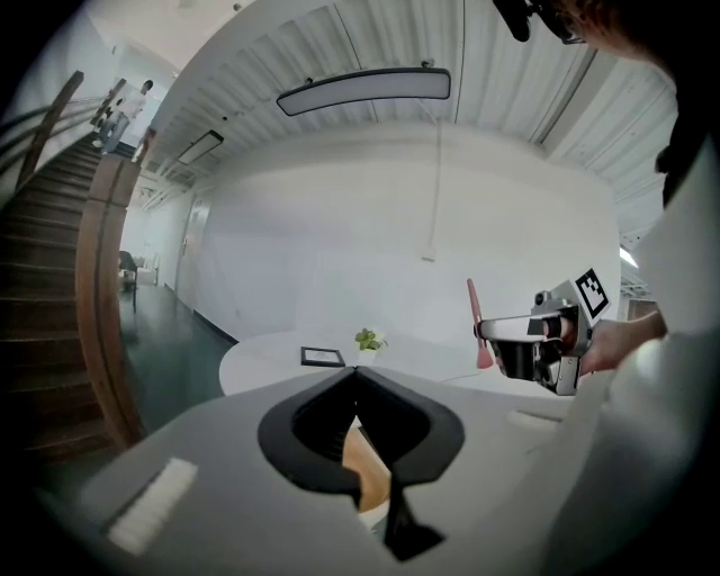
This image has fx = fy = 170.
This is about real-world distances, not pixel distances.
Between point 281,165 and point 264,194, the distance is 36cm.
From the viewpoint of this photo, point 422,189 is 111cm away.
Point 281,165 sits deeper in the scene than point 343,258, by 24cm.
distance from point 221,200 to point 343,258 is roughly 208cm
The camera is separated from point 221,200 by 183cm.
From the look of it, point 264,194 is 155cm from the camera.
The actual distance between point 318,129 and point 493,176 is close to 171cm.
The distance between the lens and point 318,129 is 140cm.
